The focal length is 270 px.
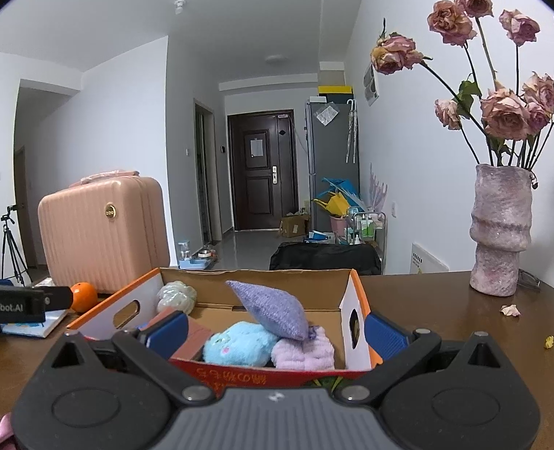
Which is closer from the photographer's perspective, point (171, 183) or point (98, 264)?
point (98, 264)

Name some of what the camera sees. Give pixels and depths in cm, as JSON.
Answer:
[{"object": "knitted purple pouch", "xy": [273, 310], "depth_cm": 24.3}]

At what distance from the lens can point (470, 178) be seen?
77.6 centimetres

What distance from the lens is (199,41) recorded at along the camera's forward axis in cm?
261.4

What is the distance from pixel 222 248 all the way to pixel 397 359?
389.0 cm

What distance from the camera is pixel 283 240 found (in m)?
4.111

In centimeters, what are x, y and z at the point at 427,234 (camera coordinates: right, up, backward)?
(73.8, -3.1, -118.8)

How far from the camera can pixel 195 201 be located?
3.347m

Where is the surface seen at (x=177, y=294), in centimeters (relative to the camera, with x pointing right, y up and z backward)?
(-15.3, -10.4, -38.5)

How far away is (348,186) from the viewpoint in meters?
2.483

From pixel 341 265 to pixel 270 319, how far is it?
0.958 meters

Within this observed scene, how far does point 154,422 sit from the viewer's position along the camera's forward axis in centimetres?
3.9

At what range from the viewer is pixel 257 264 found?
3.114 meters

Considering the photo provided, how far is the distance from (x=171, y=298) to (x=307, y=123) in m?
2.787

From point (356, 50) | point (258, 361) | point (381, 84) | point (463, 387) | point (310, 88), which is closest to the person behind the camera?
point (463, 387)

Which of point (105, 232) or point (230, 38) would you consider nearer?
point (105, 232)

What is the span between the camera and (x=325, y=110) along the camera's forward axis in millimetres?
2765

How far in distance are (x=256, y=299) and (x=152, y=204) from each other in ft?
1.207
